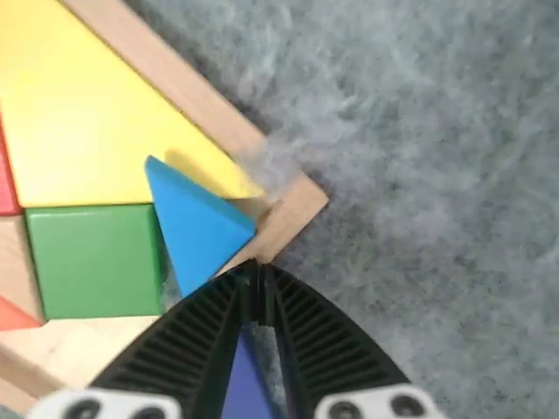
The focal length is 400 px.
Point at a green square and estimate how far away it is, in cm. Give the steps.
Location: (98, 257)
Edges: (35, 264), (163, 258)
Apparent size = √((163 - 35)² + (264 - 258)²) = 128 px
Real size ≈ 3.6 cm
Depth = focal length × real size / apparent size = 400 × 3.6 / 128 = 11.2 cm
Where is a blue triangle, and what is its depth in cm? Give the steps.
Location: (204, 229)
Edges: (161, 228), (232, 205)
Apparent size = √((232 - 161)² + (228 - 205)²) = 75 px
Real size ≈ 2.0 cm
Depth = focal length × real size / apparent size = 400 × 2.0 / 75 = 10.7 cm
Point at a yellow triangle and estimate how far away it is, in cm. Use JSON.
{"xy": [84, 120], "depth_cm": 10.6}
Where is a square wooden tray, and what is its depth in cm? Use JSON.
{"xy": [53, 357], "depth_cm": 13.3}
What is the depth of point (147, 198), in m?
0.112
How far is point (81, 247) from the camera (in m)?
0.114
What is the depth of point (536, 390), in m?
0.150
